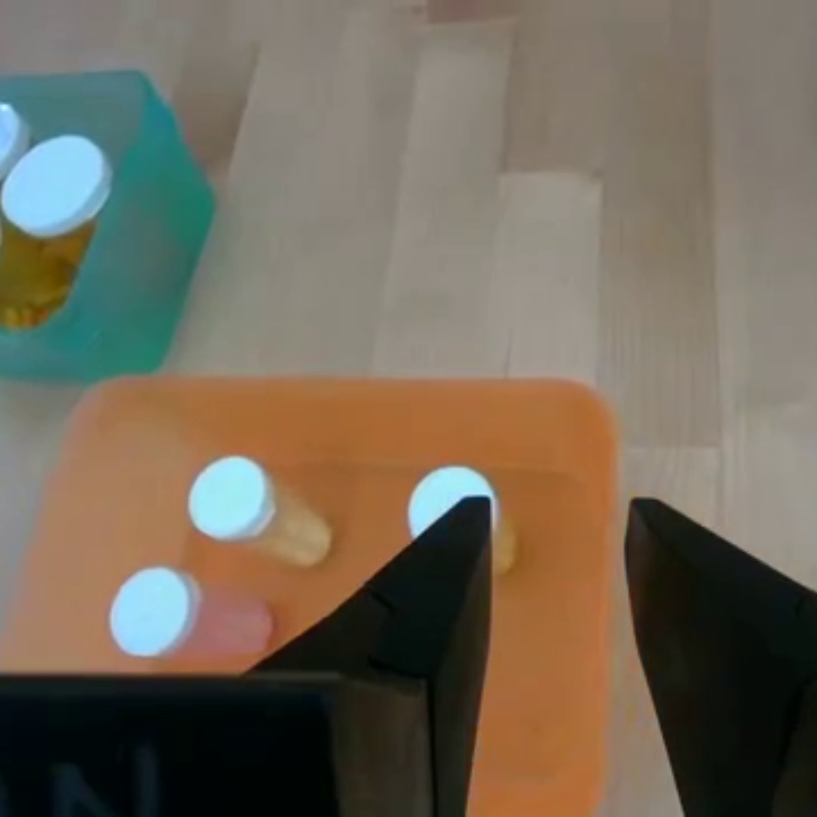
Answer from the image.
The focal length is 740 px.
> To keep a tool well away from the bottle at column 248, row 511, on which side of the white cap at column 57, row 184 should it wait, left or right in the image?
Left
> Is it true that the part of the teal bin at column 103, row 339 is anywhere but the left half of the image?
No
